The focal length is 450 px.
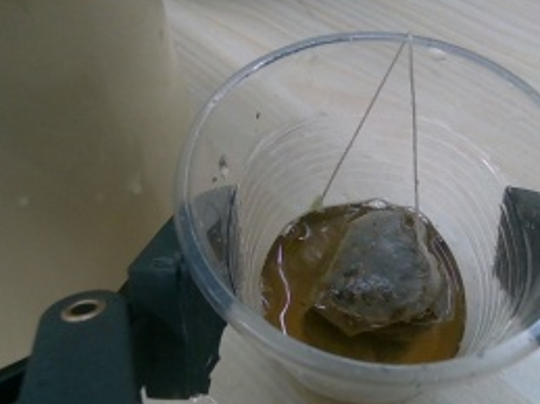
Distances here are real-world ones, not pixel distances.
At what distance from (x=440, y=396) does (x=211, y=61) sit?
0.190m

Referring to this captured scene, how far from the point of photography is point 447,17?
9.96 inches

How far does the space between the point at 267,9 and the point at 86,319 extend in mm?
240

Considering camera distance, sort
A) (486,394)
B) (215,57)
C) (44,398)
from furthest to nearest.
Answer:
(215,57) → (486,394) → (44,398)

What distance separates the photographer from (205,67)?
24.0 cm

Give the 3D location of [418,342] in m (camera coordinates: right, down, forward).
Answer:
(0.032, 0.030, 0.095)

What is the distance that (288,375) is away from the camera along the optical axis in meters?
0.150

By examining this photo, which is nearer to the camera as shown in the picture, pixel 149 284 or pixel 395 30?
pixel 149 284

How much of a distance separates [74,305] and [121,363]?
0.016 metres

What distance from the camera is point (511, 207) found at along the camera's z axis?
0.307 feet

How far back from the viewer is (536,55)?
0.753ft

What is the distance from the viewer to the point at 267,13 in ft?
0.866

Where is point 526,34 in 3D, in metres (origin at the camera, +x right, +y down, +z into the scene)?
(0.147, -0.096, 0.240)

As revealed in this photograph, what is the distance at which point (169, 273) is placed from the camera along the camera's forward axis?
7.0 centimetres

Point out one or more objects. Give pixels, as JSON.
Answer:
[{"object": "used tea bag", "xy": [378, 271]}, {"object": "clear plastic cup", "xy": [386, 219]}]

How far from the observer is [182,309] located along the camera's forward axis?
0.072 metres

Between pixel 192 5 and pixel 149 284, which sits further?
pixel 192 5
